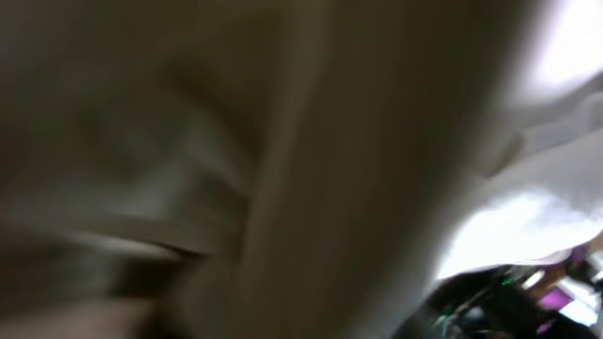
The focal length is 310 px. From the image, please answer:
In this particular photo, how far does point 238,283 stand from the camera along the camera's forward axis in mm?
87

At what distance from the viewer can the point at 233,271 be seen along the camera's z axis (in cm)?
8.6
